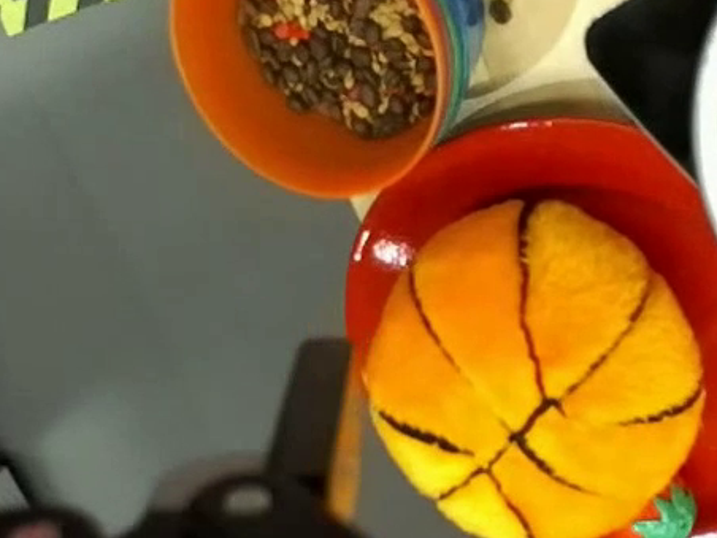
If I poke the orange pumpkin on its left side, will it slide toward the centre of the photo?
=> no
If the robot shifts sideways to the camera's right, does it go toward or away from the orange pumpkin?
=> toward
